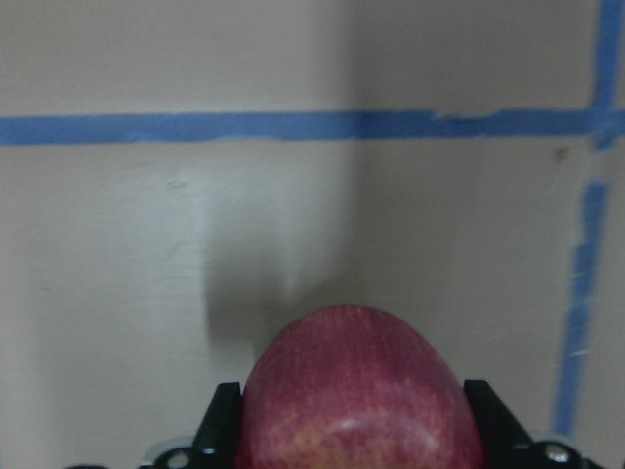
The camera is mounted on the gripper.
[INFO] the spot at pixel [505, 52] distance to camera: 6.6 inches
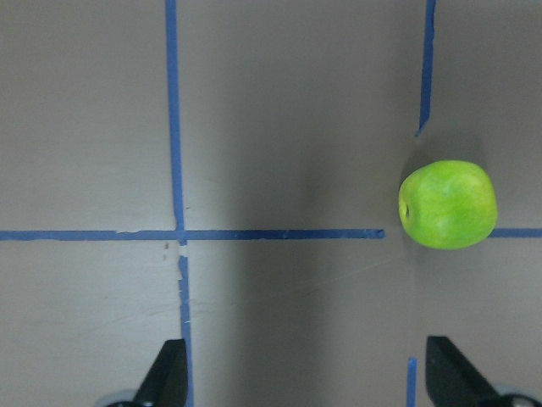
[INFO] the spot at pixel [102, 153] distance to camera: 14.9 inches
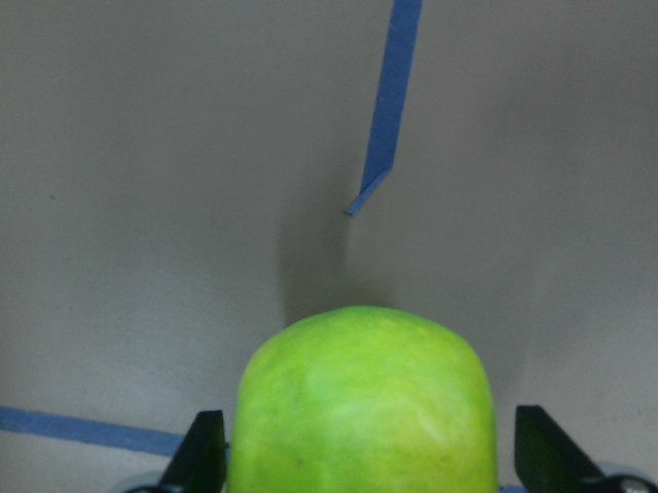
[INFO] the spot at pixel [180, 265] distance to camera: 6.9 inches
